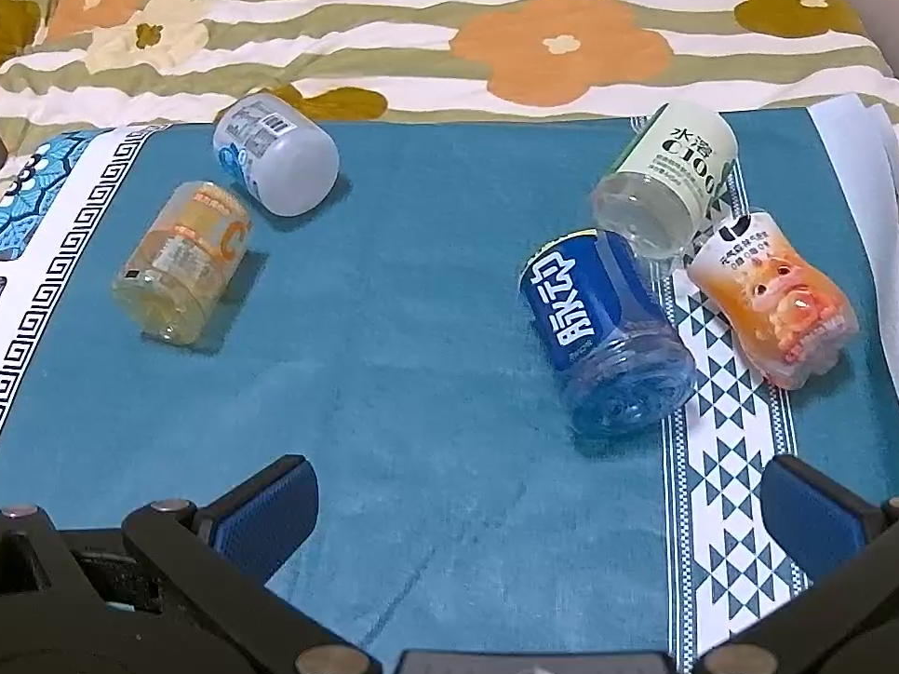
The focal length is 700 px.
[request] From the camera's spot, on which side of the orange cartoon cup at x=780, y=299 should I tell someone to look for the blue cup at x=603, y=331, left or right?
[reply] left
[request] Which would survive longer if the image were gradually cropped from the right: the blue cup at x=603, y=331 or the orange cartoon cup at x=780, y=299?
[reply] the blue cup
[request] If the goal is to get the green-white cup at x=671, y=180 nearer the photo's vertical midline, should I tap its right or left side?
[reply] right
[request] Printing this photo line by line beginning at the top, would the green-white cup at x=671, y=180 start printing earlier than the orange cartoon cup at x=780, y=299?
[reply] yes
